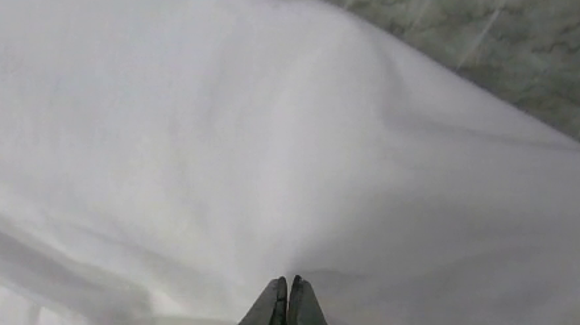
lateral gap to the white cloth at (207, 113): 0.9 in to the left
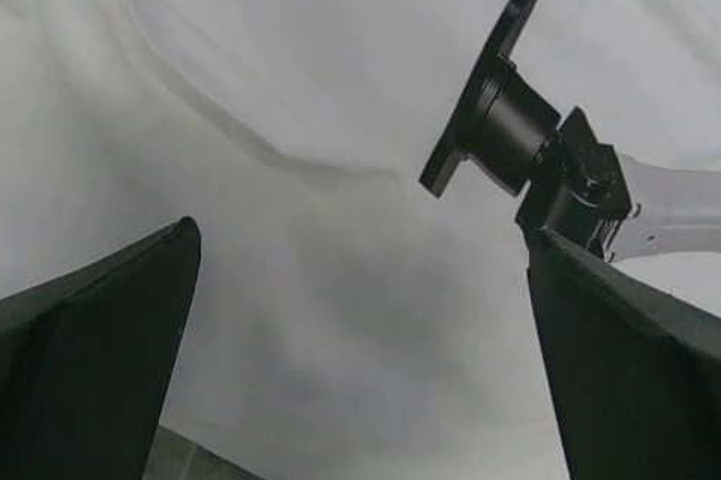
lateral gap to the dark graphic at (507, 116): 2.0 in to the right
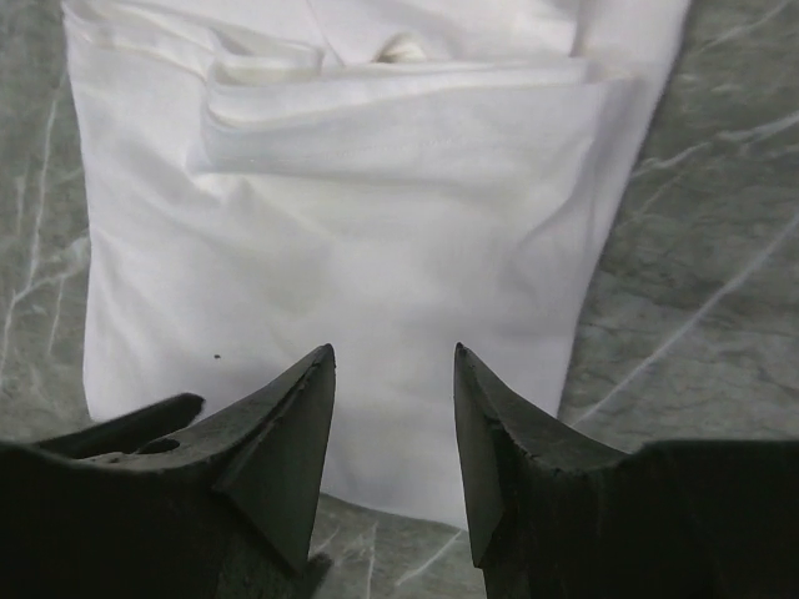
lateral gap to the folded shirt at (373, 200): 0.4 in to the left
